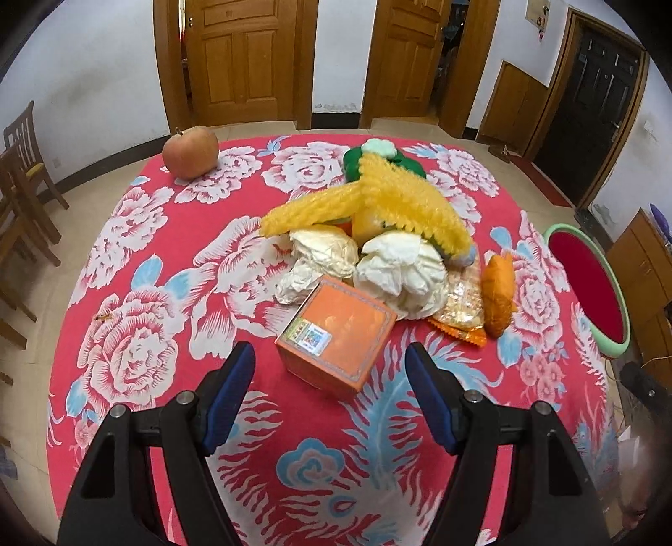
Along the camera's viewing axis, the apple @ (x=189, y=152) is 0.23 meters out.
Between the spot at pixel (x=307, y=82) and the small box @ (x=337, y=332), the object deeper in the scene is the spot at pixel (x=307, y=82).
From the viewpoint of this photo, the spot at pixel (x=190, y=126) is 1.47 meters away.
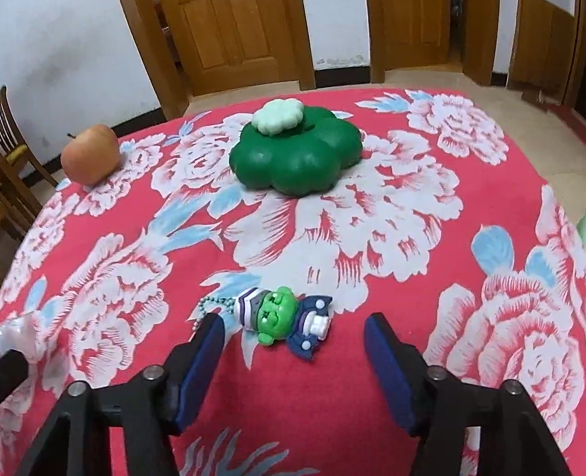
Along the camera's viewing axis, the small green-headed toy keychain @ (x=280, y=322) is 0.12 meters out.
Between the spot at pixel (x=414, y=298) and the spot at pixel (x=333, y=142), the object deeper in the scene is the spot at pixel (x=333, y=142).
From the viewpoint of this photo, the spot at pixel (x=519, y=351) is 0.10 meters away.
